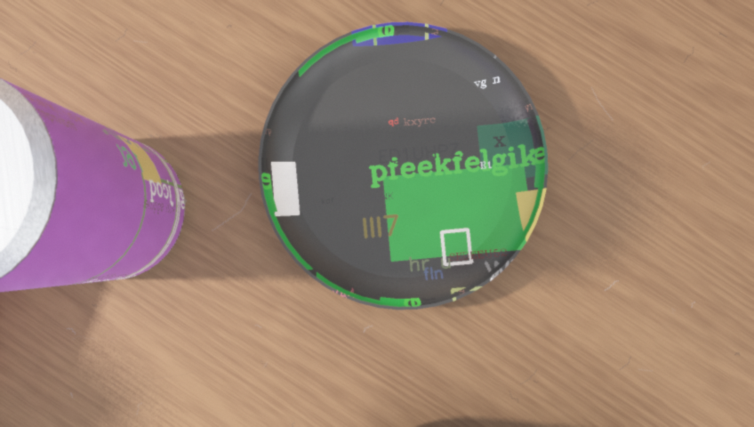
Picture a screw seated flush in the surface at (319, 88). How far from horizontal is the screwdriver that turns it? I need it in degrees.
61°.
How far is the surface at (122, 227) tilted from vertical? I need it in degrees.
0°.
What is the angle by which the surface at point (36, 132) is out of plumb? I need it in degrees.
45°.
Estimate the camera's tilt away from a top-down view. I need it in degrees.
4°.
